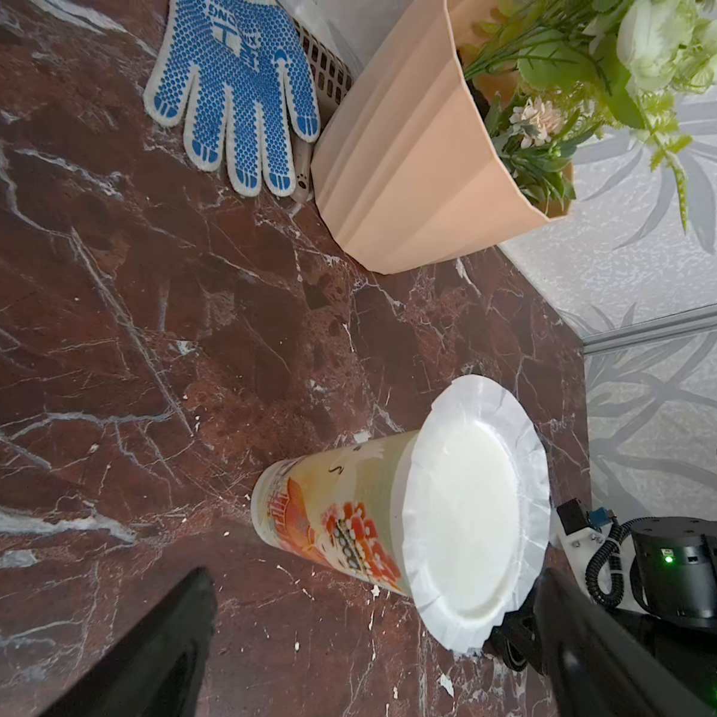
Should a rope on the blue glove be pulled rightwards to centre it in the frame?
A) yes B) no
A) yes
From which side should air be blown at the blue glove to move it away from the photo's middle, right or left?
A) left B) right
B) right
